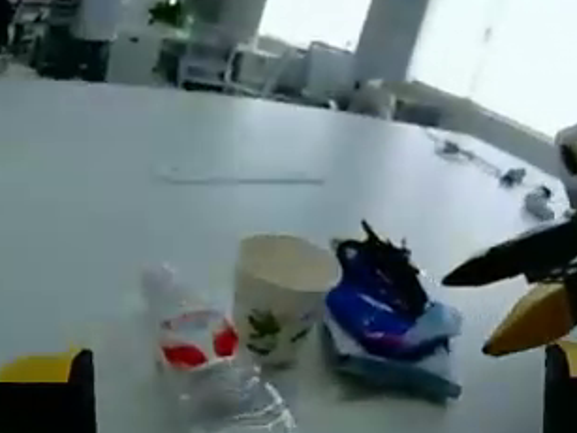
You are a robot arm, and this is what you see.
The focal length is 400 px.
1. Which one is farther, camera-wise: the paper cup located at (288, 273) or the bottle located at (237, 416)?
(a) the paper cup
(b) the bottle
a
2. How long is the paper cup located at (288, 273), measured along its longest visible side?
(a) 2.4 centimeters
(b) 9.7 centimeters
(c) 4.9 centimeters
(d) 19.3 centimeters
b
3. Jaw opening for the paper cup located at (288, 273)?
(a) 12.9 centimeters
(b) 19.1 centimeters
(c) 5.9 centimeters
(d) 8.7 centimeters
c
